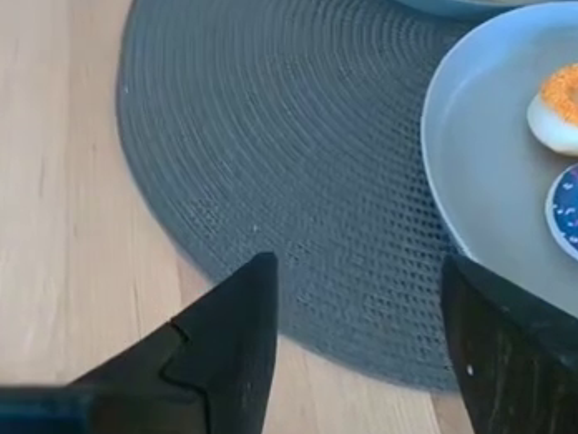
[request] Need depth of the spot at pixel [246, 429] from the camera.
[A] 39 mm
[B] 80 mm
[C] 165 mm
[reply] [B]
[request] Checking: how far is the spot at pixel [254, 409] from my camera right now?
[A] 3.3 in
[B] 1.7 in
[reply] [A]
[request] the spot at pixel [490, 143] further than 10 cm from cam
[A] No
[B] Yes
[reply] [B]
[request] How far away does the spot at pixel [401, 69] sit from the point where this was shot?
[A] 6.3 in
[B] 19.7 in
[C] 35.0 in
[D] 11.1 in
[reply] [D]
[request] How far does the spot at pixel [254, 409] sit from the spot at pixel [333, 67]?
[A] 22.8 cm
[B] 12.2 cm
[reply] [A]
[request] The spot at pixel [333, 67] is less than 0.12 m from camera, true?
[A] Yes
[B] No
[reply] [B]
